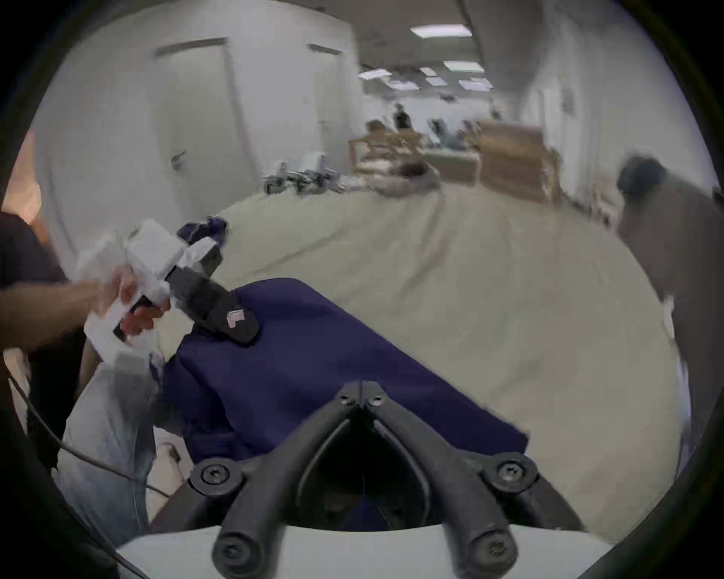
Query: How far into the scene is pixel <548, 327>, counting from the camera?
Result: 23.7cm
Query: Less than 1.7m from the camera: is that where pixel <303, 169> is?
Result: Yes
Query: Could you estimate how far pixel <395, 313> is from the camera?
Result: 29.5cm
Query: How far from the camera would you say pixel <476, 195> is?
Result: 70.6cm
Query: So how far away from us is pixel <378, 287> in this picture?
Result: 34.0cm
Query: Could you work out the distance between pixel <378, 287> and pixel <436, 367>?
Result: 15.8cm
